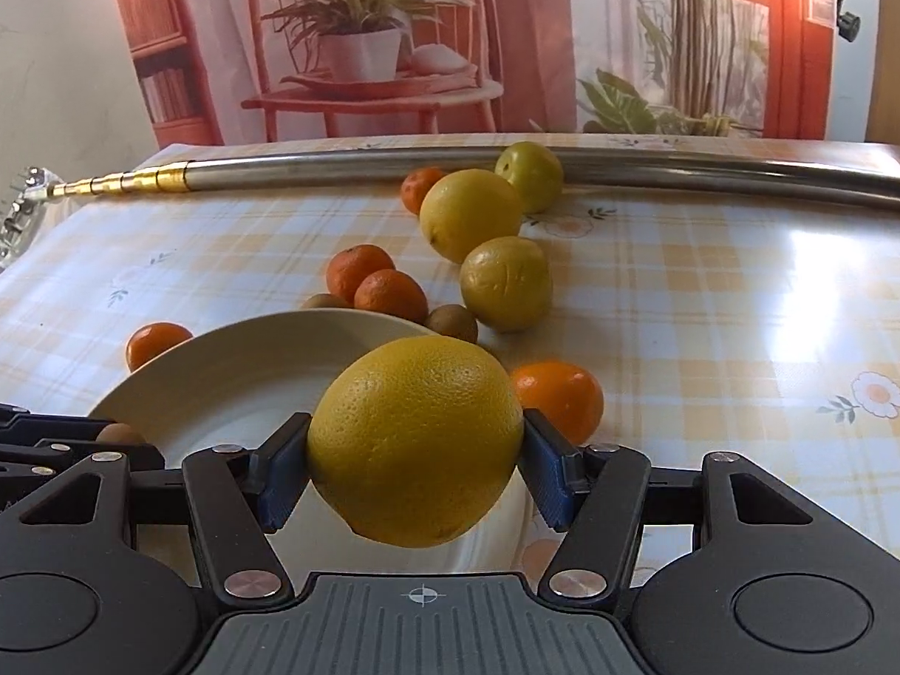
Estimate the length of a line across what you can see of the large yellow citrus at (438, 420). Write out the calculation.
Real size ~ 4.9 cm
Endpoints: (338, 513), (499, 364)
Size in the image = sqrt((499 - 338)**2 + (513 - 364)**2) = 219 px
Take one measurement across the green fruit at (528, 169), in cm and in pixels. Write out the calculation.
Real size ~ 4.7 cm
Endpoints: (511, 145), (553, 202)
Size in the image = sqrt((553 - 511)**2 + (202 - 145)**2) = 71 px
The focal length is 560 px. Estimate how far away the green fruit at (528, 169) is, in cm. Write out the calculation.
Depth = focal length * real size / size in the image = 560 * 4.7 / 71 = 37.1 cm
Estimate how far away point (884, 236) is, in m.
0.280
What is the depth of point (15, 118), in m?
1.054
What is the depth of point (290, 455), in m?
0.111
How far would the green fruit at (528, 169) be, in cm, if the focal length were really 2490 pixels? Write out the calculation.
Depth = focal length * real size / size in the image = 2490 * 4.7 / 71 = 164.8 cm
